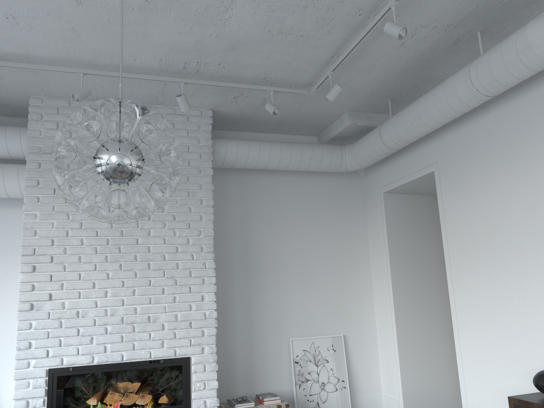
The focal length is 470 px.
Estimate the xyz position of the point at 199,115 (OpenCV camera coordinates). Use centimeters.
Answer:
(-72, -88, 471)

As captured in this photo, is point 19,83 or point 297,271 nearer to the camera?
point 19,83

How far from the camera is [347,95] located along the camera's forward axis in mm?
4595

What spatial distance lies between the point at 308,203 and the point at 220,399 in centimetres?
232

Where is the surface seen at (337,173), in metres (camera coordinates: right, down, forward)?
(0.80, -0.36, 5.72)

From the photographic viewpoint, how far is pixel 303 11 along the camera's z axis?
3.21 meters

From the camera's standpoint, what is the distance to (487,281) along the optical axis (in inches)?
151

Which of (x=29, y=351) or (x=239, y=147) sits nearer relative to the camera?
(x=29, y=351)

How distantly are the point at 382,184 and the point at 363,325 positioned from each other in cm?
163

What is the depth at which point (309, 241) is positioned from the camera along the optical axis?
5.43 m

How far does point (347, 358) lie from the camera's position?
208 inches

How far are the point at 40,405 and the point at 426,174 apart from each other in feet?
13.1

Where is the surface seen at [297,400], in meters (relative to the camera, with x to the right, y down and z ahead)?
(0.26, 2.06, 4.94)

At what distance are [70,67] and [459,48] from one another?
3.10 metres

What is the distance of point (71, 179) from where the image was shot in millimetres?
1878

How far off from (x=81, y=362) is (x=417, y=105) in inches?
141

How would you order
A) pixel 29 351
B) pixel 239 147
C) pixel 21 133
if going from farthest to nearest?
pixel 239 147 > pixel 21 133 > pixel 29 351

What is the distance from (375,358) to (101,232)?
332 centimetres

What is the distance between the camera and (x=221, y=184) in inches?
207

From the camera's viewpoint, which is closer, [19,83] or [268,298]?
[19,83]

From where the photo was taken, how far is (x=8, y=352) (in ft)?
14.1

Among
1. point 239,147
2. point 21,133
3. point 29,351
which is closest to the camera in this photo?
point 29,351

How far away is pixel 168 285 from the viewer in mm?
4281
